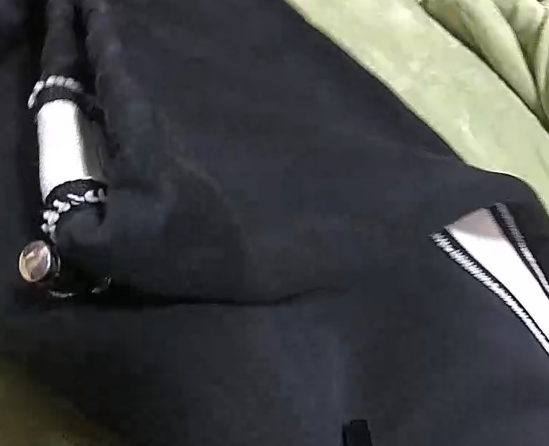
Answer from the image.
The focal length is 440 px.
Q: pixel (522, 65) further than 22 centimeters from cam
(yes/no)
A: Yes.
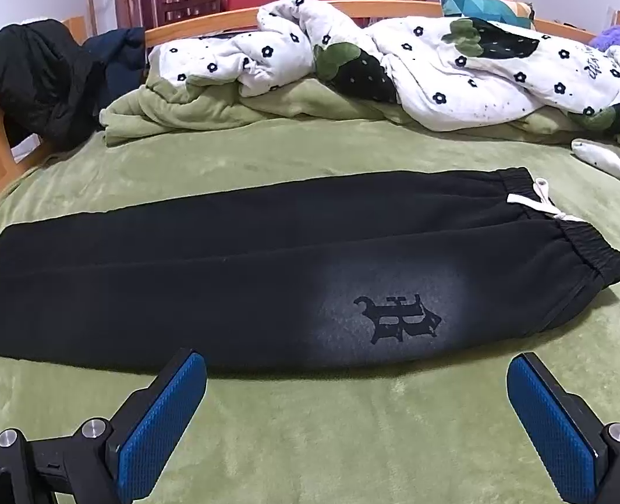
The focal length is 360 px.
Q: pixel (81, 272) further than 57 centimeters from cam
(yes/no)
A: No.
